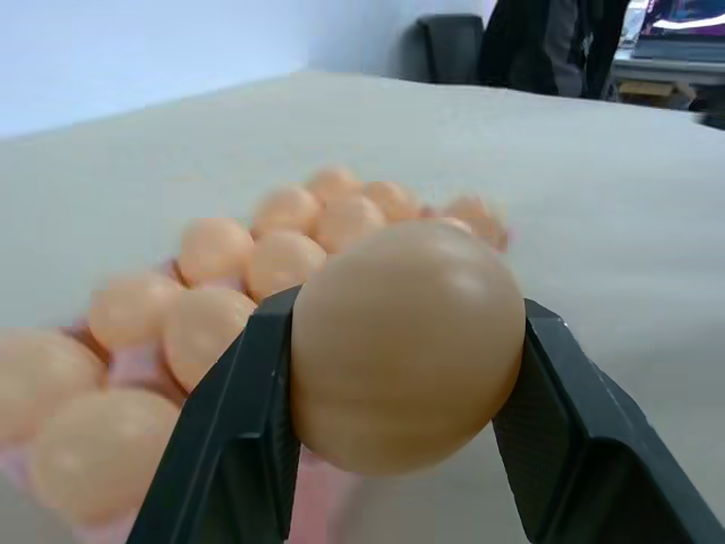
### Work out whether the surface at 530,353 or the surface at 142,417 is the more distant one.
the surface at 142,417

### Taking depth into account, what's the distance between the surface at 142,417 and the surface at 171,389?
approx. 21 mm

### Tell me the depth offset from the surface at 390,262 to the surface at 171,389.
approx. 72 mm

### Estimate how far the surface at 452,430 lies from the surface at 530,353 in the physical scene.
approx. 18 mm

### What's the depth to the surface at 452,430?
approx. 71 mm

### In this image, which is closer: the surface at 176,290 or the surface at 557,346?
the surface at 557,346

### Can you measure the surface at 390,262 to the surface at 557,346?
approx. 30 mm

